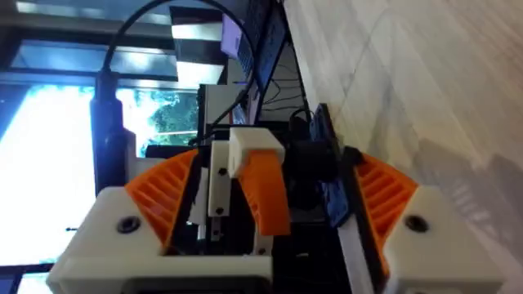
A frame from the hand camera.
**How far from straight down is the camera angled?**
80°

